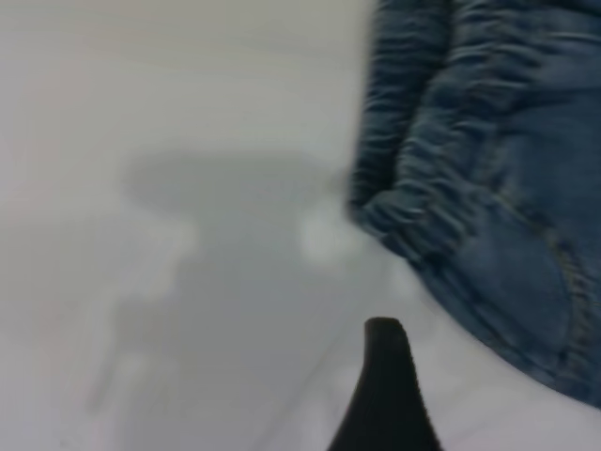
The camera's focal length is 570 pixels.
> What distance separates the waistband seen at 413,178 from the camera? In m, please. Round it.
0.27 meters
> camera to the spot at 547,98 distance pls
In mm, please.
288 millimeters
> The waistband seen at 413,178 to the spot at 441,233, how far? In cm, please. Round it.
3 centimeters
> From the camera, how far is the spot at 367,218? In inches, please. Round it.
11 inches
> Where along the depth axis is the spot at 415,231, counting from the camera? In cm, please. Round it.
28 centimeters
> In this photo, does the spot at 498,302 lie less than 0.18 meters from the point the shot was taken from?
No
